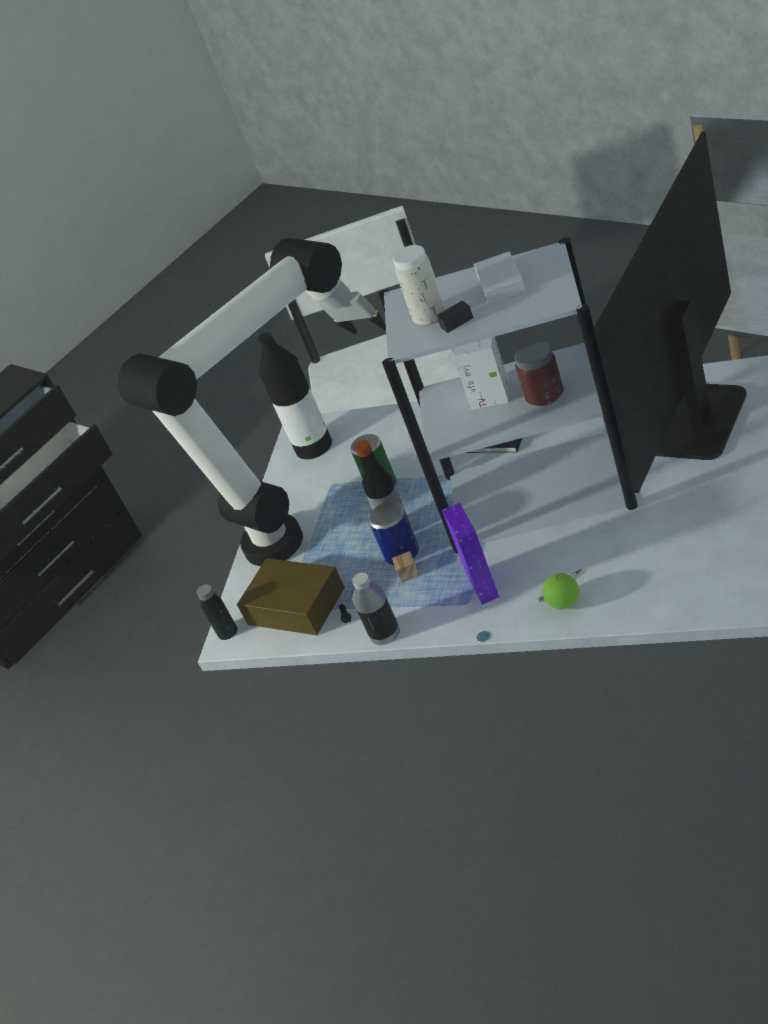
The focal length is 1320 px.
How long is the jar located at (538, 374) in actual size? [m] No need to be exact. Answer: 0.1
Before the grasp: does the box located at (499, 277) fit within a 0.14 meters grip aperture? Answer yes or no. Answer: Yes.
